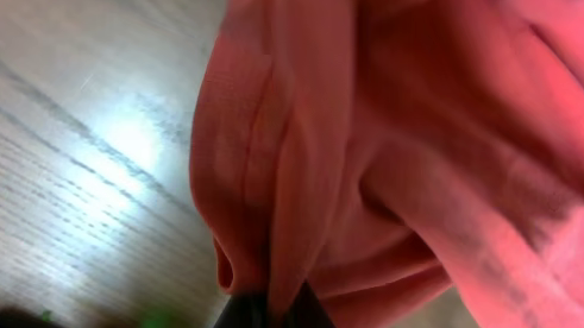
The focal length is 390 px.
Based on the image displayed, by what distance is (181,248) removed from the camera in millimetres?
233

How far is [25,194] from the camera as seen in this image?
0.205 meters

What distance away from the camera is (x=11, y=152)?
19.5 centimetres

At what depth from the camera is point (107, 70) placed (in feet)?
0.618

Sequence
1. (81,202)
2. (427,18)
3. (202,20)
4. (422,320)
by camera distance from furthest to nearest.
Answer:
(422,320), (81,202), (202,20), (427,18)

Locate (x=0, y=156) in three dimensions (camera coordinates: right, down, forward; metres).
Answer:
(-0.154, -0.004, 0.195)

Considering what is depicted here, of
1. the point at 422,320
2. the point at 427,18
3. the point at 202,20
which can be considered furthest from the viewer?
the point at 422,320

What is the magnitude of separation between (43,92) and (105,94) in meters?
0.030

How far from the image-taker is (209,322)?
257mm

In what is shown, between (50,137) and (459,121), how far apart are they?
0.202m

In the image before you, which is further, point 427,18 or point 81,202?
point 81,202

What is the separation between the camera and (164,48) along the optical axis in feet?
0.620

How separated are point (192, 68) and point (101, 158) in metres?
0.070

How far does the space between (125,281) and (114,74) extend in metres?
0.127

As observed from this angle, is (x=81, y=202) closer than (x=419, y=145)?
No

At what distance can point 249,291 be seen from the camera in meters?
0.080

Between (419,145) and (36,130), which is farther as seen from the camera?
(36,130)

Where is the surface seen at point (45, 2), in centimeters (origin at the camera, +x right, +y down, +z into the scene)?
(-11.6, -7.6, 17.3)

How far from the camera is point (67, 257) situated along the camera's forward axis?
22.3cm

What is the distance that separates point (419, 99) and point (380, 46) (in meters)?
0.028

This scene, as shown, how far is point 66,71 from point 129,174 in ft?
0.201

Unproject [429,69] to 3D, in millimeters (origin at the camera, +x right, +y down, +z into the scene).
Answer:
(60, -41, 169)

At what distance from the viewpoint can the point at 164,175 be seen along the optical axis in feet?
0.701
